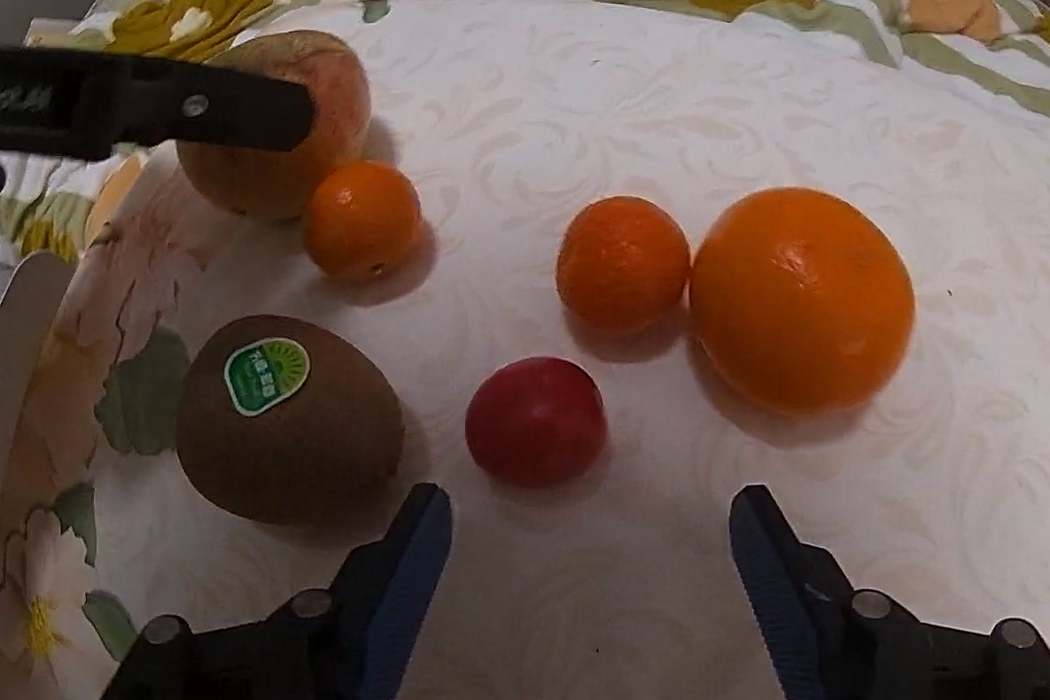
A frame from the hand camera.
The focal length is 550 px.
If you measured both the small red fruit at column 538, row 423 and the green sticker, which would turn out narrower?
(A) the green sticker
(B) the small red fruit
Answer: A
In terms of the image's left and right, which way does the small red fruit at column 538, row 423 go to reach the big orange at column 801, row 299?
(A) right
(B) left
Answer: A
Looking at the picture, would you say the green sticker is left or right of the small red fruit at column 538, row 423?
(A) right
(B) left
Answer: B
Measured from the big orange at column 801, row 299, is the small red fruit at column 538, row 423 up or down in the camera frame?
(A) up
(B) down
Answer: B
